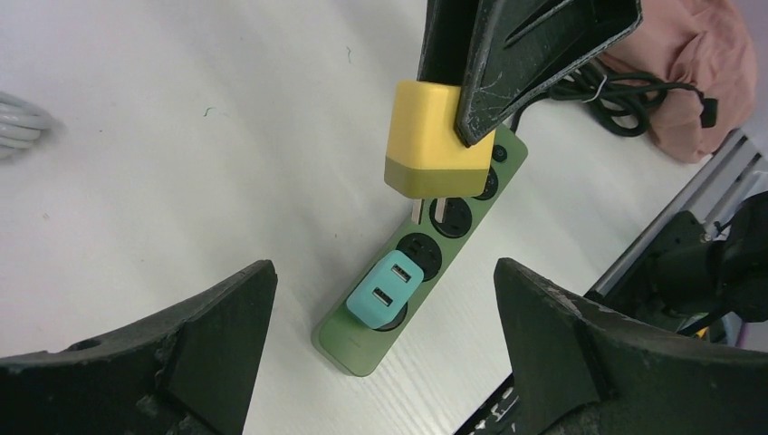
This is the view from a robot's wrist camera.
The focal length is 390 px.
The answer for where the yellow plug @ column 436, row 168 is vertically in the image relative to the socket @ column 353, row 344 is up.
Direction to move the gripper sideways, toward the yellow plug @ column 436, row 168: right.
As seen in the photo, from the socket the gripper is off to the right.
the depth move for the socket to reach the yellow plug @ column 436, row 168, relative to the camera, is closer
